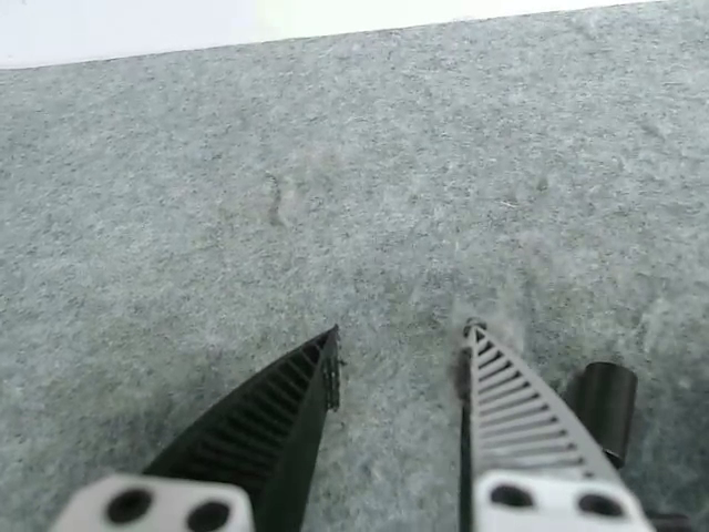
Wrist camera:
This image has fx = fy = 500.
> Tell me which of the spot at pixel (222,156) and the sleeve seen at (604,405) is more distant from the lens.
The spot at pixel (222,156)
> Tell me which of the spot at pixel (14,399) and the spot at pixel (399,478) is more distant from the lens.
The spot at pixel (14,399)
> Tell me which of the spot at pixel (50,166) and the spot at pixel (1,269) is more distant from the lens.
The spot at pixel (50,166)
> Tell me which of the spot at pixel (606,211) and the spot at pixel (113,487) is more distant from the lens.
The spot at pixel (606,211)
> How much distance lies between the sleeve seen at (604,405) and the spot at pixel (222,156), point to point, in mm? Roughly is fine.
259 millimeters
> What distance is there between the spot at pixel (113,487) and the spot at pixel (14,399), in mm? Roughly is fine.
191 millimeters
